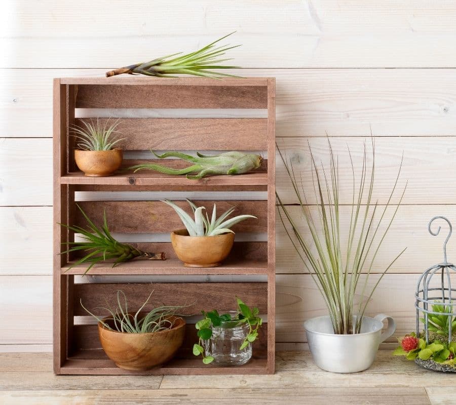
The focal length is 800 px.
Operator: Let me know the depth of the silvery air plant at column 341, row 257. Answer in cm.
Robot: 129.8 centimeters
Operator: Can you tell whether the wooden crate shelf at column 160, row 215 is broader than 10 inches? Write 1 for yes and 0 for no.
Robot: 1
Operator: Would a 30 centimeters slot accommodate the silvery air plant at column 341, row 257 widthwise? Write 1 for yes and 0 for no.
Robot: 1
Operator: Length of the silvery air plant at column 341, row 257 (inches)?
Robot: 14.5 inches
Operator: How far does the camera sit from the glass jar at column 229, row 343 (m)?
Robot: 1.222 meters
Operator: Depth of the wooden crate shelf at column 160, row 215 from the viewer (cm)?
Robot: 128.7 centimeters
